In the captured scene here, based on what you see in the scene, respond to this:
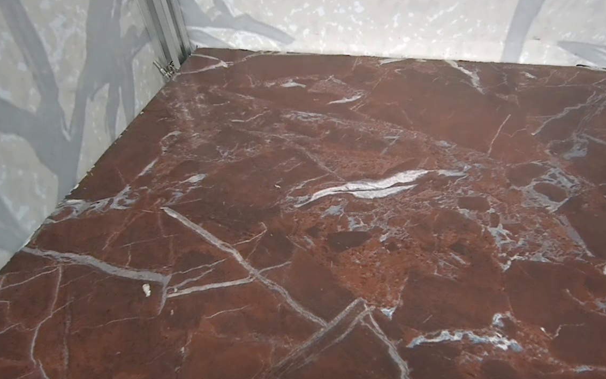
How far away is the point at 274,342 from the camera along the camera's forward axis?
180 millimetres

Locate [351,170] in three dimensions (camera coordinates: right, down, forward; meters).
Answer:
(0.036, -0.012, 0.268)

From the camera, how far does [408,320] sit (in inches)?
7.14

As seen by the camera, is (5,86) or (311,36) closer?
(5,86)

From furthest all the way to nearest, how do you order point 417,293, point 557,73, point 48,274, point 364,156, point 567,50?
point 567,50 > point 557,73 > point 364,156 > point 48,274 > point 417,293

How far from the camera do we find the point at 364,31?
1.377ft

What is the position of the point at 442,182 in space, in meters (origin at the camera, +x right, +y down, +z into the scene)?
(0.099, -0.004, 0.252)

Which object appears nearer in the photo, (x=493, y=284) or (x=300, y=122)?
(x=493, y=284)

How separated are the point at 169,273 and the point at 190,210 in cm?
5.0

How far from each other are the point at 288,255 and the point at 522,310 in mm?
131

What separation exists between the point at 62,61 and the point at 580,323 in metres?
0.427

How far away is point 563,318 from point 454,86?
22.2 cm

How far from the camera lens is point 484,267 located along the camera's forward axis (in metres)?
0.200

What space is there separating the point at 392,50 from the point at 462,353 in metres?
0.342

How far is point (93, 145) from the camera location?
379 millimetres

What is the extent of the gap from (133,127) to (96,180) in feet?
0.210

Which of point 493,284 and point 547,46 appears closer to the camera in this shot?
point 493,284

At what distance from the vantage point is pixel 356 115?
1.044 ft

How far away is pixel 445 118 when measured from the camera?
0.306 meters

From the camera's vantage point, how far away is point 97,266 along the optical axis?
226 millimetres

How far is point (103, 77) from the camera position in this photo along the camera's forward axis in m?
0.386

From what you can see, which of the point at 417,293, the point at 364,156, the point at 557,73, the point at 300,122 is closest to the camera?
the point at 417,293

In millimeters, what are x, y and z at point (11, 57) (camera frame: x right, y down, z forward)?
(-224, -93, 298)
